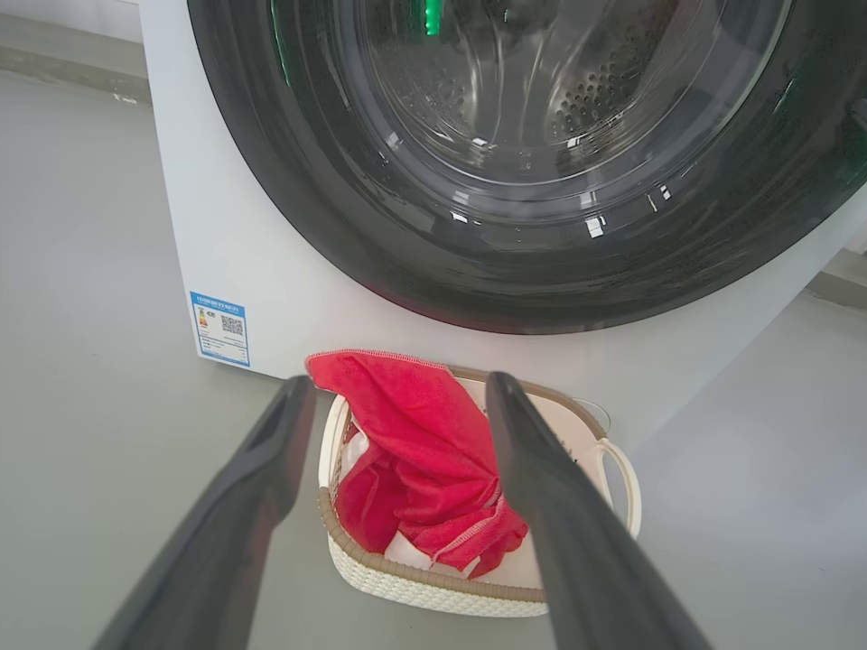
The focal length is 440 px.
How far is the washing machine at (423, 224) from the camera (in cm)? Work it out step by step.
Physical size ≈ 61.8 cm
Endpoints: (172, 224), (862, 224)
Apparent size = 862 − 172 = 690 px
Distance from the camera = focal length × physical size ÷ apparent size = 440 × 61.8 ÷ 690 = 39.4 cm
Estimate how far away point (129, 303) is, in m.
0.669
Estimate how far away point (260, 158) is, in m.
0.355
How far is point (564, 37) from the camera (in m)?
0.329
